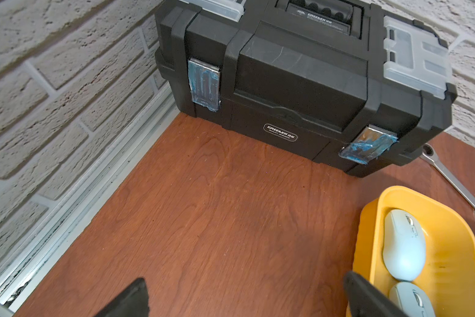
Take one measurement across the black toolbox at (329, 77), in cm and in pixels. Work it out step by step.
Actual size ~ 39.7 cm
Edge pixels: (155, 13), (451, 122)
Apparent size = sqrt((451 - 155)**2 + (122 - 13)**2) = 315 px
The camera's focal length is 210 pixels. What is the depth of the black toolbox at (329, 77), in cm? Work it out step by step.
Distance = focal length * actual size / apparent size = 210 * 39.7 / 315 = 26.5 cm
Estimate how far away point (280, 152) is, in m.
0.410
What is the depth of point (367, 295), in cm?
7.7
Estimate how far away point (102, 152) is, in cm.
38.9
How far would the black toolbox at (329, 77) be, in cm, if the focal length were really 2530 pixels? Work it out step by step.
Distance = focal length * actual size / apparent size = 2530 * 39.7 / 315 = 318.9 cm
